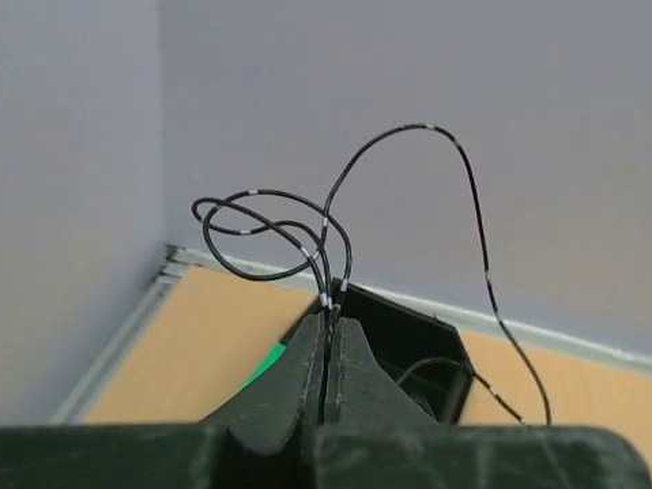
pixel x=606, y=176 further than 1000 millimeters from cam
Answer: Nope.
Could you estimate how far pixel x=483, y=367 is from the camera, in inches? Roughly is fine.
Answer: 24 inches, roughly.
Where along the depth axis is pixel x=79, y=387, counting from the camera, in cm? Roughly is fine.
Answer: Somewhere near 52 centimeters.
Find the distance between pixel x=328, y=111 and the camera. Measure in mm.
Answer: Roughly 585 millimeters from the viewpoint.
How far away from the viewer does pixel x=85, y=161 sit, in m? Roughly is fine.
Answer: Around 0.49 meters.
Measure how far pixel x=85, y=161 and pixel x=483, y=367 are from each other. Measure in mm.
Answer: Roughly 469 millimeters in a straight line.
